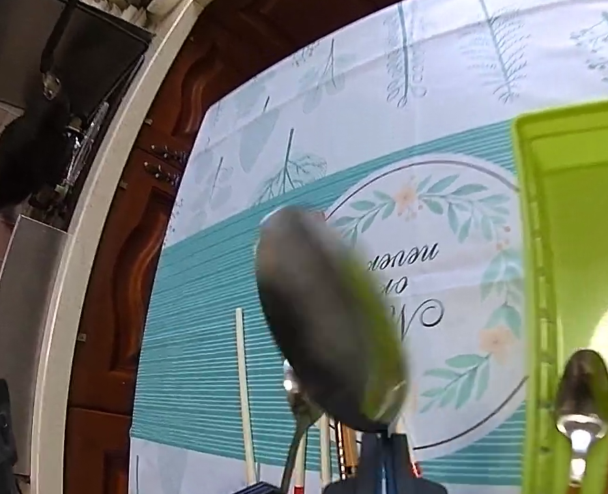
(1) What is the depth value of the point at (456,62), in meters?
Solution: 0.315
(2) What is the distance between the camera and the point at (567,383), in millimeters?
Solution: 155
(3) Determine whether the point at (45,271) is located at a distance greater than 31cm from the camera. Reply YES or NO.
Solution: YES
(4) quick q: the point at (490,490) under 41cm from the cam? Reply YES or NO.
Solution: YES
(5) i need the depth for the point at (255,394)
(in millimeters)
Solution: 310
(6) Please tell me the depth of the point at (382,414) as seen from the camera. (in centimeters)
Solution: 10.8
